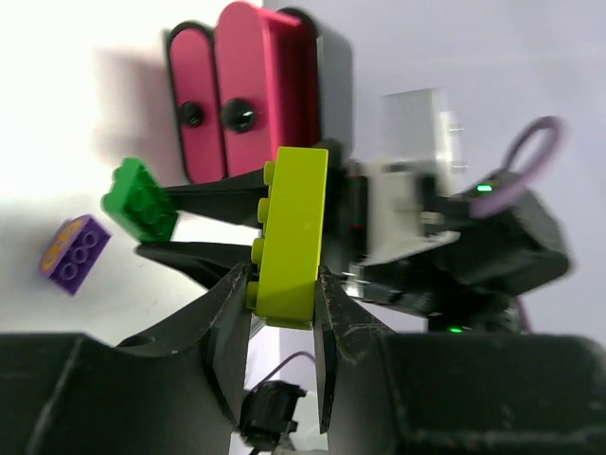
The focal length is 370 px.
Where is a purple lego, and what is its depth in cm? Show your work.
Pixel: (79, 244)
Opposite edges: (54, 282), (94, 219)
Apparent span = sqrt((94 - 54)^2 + (282 - 219)^2) = 75 px
Actual span ≈ 6.0 cm
Distance from the camera = focal length * actual span / apparent span = 370 * 6.0 / 75 = 29.6 cm
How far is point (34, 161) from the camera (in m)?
0.289
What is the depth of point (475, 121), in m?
0.649
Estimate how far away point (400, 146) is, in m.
0.154
